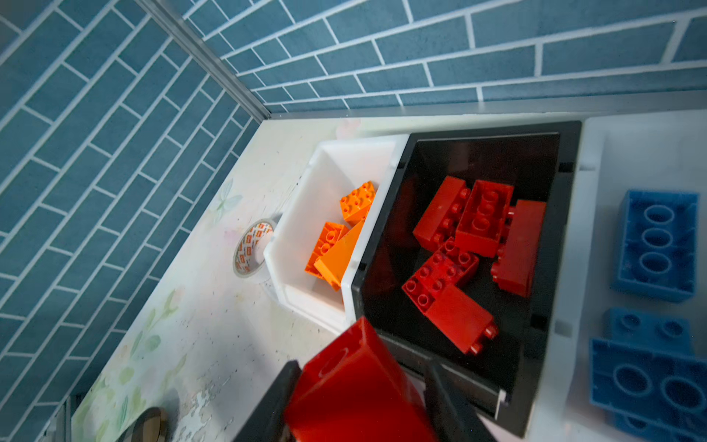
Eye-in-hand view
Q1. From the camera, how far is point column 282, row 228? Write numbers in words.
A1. twenty-seven centimetres

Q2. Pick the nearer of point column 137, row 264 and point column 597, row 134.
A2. point column 597, row 134

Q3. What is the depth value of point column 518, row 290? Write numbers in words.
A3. nineteen centimetres

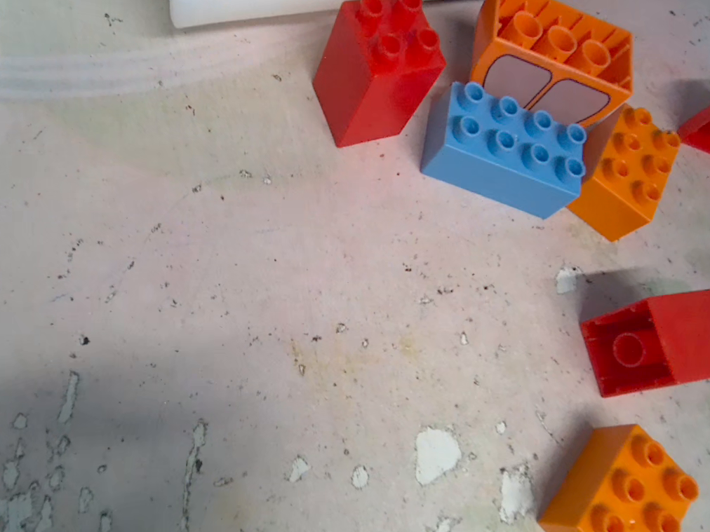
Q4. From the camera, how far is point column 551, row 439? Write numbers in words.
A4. twenty centimetres

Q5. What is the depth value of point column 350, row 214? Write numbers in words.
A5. twenty centimetres

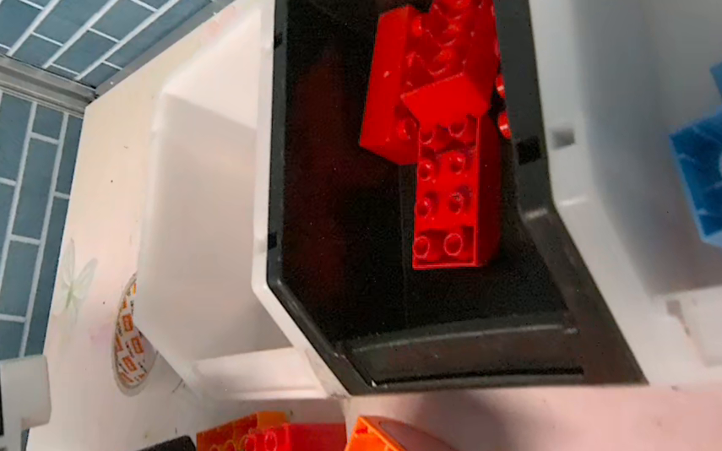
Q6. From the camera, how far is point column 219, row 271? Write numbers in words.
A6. thirty-five centimetres

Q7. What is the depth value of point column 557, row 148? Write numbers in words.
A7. sixteen centimetres

